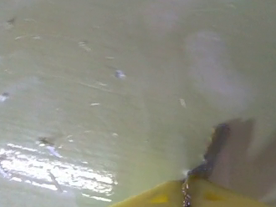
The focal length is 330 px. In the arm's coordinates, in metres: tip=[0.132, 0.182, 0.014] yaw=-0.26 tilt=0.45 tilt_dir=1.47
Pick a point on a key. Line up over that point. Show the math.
Key: pixel (210, 154)
Spot straight below the gripper: (188, 187)
Gap right in the image ≈ 0.008 m
Gap up in the image ≈ 0.010 m
Image right, in the arm's axes = (cos(yaw), sin(yaw)) = (cos(-0.26), sin(-0.26)) = (0.966, -0.257)
Image up, in the arm's axes = (-sin(yaw), cos(yaw)) = (0.257, 0.966)
Move = gap right × image right + gap up × image up = 0.008 × (0.966, -0.257) + 0.010 × (0.257, 0.966) = (0.010, 0.008) m
Target = tip + move = (0.132, 0.182) + (0.010, 0.008) = (0.142, 0.190) m
Distance to move = √(0.010² + 0.008²) = 0.013 m
Lined up before the move (within 0.02 m)? 0.013 < 0.02, so yes
